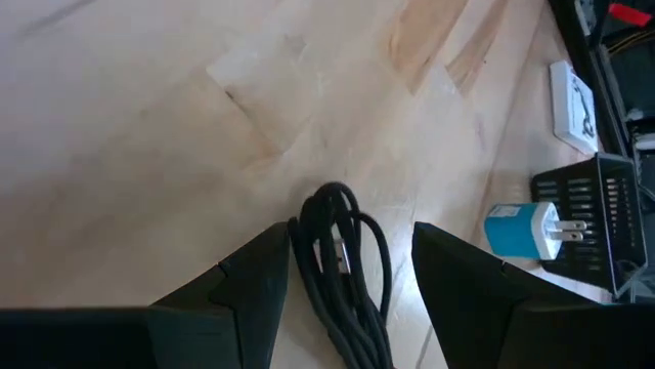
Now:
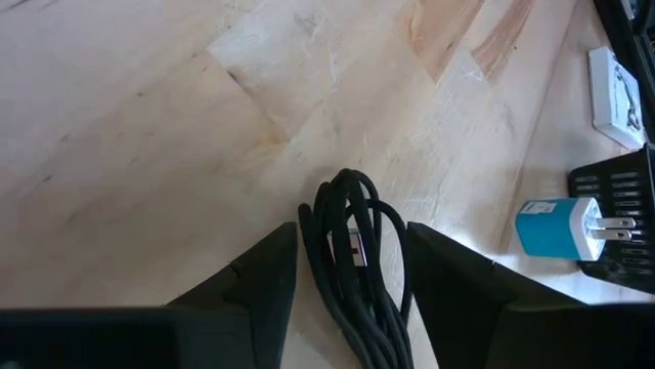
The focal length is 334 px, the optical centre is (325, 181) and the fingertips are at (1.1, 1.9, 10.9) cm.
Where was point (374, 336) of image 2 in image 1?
[358, 337]
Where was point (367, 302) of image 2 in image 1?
[351, 305]
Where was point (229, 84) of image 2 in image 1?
[226, 102]
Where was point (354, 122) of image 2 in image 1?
[340, 135]
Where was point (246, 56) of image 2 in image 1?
[240, 76]
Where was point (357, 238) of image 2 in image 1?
[341, 247]
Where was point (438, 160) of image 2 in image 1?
[415, 168]
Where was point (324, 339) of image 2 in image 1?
[311, 339]
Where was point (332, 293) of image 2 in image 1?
[319, 296]
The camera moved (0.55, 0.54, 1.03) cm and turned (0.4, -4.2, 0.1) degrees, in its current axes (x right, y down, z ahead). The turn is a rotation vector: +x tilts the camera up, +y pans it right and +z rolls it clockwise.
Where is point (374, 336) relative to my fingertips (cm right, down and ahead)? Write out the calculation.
Match in image 1: (358, 337)
Lens distortion: small, but the parallax is too slight for a reliable depth
Depth by eye ≈ 11.1 cm
Right of the camera = (x − centre x) × depth ÷ focal length = (374 − 325) × 11.1 ÷ 334 = 1.6 cm
Down from the camera = (y − centre y) × depth ÷ focal length = (336 − 181) × 11.1 ÷ 334 = 5.2 cm
Offset = (right, down, depth) − fingertips = (1.6, 5.2, 11.1) − (1.1, 1.9, 10.9) = (0.5, 3.3, 0.2) cm
Between the fingers? no
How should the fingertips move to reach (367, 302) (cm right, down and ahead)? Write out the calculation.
Match in image 1: (351, 305)
Lens distortion: small
Without the rotation = (351, 305) rotated by (-0.4, 4.2, -0.1) degrees = (376, 309)
Parallax in x = 376 − 367 = 9 px, too small to triangulate
Depth by eye ≈ 11.3 cm
Right of the camera = (x − centre x) × depth ÷ focal length = (367 − 325) × 11.3 ÷ 334 = 1.4 cm
Down from the camera = (y − centre y) × depth ÷ focal length = (302 − 181) × 11.3 ÷ 334 = 4.1 cm
Offset = (right, down, depth) − fingertips = (1.4, 4.1, 11.3) − (1.1, 1.9, 10.9) = (0.3, 2.2, 0.4) cm
Between the fingers? no
